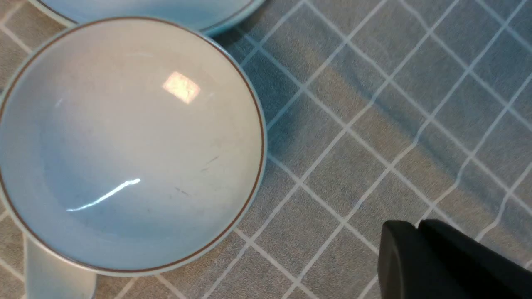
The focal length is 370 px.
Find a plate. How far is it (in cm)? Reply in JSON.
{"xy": [134, 132], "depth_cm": 22.3}
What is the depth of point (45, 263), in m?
0.199
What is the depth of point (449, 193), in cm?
25.5
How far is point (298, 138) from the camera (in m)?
0.240
